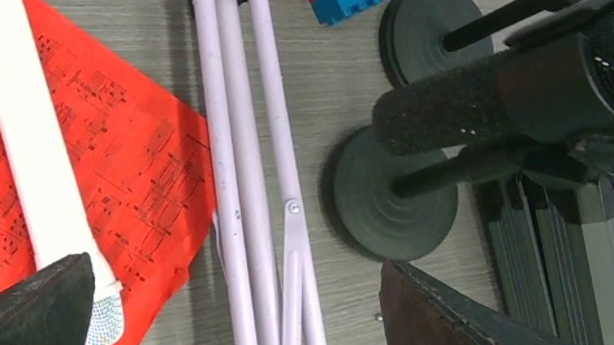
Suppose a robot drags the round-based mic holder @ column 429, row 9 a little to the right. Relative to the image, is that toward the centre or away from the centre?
away from the centre
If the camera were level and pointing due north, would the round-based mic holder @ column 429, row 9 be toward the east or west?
east
